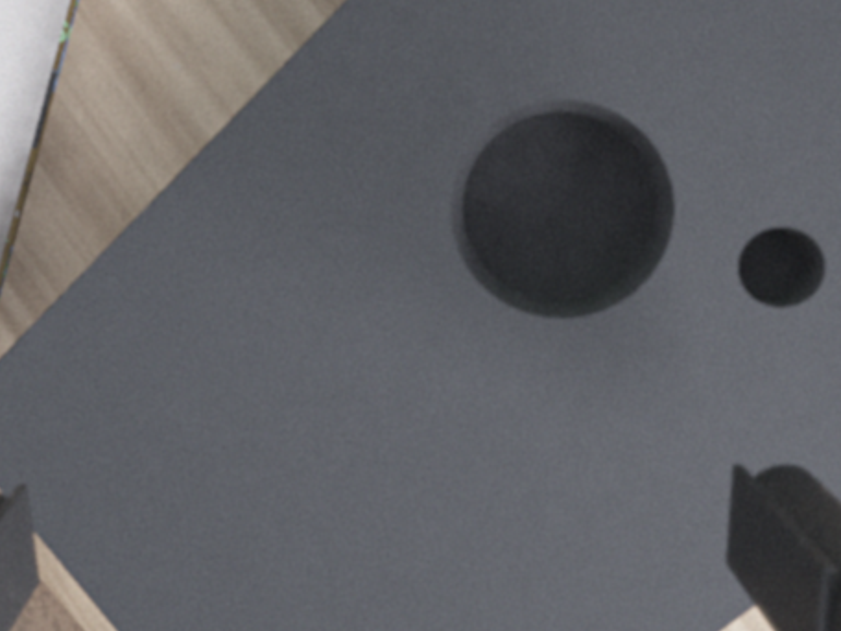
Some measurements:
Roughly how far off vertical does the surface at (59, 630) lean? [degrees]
0
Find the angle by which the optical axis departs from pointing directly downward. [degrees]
12
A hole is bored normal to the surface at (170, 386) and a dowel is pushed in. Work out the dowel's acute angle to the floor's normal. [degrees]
0
